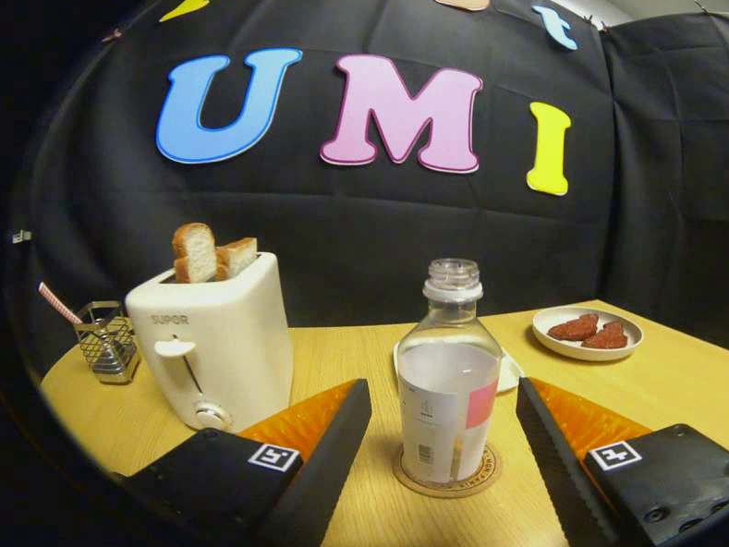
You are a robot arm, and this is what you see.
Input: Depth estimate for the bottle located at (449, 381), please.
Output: 14 centimeters.
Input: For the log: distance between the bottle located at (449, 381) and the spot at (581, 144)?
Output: 94 centimeters.
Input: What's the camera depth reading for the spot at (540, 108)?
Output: 60 centimeters.
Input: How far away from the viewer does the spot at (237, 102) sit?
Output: 47 centimeters.
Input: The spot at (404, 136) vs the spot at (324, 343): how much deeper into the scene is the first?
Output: 9 centimeters.
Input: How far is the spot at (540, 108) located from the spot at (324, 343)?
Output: 84 centimeters.
